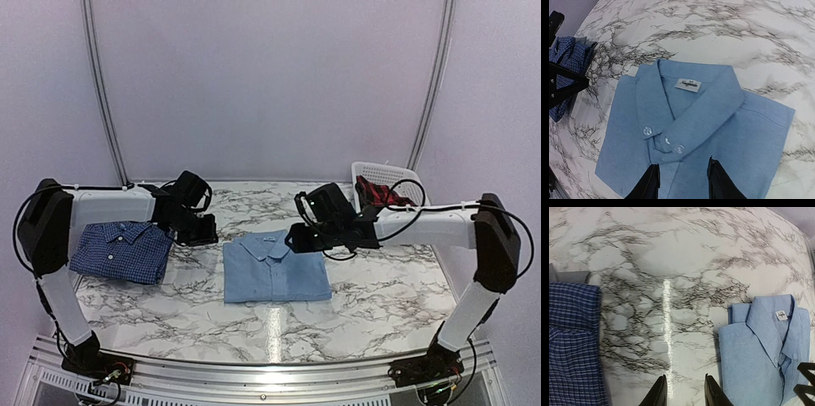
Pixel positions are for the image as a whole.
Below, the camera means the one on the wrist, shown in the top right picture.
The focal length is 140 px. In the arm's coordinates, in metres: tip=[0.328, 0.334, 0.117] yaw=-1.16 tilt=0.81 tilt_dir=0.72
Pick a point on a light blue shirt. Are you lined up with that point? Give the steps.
Light blue shirt: pixel (690, 103)
Going straight down, the gripper lands at: (700, 157)
Offset right in the picture ≈ -0.010 m
Offset up in the picture ≈ 0.071 m
Picture right, in the arm's axes = (cos(yaw), sin(yaw)) = (cos(-1.16), sin(-1.16)) = (0.399, -0.917)
Picture up, in the arm's axes = (-sin(yaw), cos(yaw)) = (0.917, 0.399)
Move = offset right × picture right + offset up × picture up = -0.010 × (0.399, -0.917) + 0.071 × (0.917, 0.399) = (0.061, 0.037) m
Goal = tip + move = (0.328, 0.334) + (0.061, 0.037) = (0.389, 0.371) m
Length of the move = √(0.061² + 0.037²) = 0.071 m
Lined up (within 0.02 m)? 0.071 ≥ 0.02, so no
